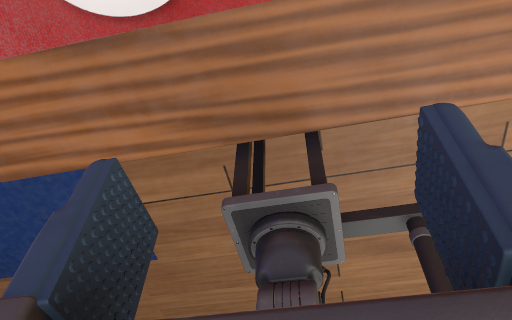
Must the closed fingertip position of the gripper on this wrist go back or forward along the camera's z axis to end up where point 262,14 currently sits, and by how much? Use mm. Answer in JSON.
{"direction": "forward", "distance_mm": 446}

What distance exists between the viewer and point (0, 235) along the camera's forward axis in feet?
6.90

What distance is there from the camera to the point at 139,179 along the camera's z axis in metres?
1.83

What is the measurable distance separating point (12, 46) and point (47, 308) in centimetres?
65.5

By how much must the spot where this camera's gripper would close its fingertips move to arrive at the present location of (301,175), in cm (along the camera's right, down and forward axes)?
(20.5, 6.6, 166.1)

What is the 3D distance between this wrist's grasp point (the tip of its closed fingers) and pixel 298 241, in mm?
486

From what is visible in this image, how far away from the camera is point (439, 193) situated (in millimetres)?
106

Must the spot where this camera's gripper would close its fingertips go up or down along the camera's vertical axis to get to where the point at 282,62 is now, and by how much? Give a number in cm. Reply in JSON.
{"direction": "up", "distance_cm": 16.3}

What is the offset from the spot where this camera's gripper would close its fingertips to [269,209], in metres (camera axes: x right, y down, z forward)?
(0.017, 0.074, 0.495)

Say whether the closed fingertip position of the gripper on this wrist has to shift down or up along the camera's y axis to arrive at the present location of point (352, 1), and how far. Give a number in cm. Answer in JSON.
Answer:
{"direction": "up", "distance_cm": 23.6}

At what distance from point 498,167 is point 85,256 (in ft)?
0.34

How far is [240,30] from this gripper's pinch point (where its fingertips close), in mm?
506

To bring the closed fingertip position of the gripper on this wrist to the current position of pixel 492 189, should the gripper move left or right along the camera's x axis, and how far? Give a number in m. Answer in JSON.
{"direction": "right", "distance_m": 0.045}

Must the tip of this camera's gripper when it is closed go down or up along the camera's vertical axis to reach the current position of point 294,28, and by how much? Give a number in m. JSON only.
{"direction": "up", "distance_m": 0.206}

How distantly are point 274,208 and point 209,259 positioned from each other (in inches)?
66.44

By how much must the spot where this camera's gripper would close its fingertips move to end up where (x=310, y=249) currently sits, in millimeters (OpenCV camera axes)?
(79, 132, 465)

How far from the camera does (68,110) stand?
0.69 metres

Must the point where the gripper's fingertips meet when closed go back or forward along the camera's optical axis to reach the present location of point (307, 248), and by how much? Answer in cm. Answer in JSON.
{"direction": "forward", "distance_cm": 46.2}

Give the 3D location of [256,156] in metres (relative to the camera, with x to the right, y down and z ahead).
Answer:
(0.001, -0.009, 0.952)

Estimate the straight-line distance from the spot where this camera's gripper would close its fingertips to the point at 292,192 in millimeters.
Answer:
489
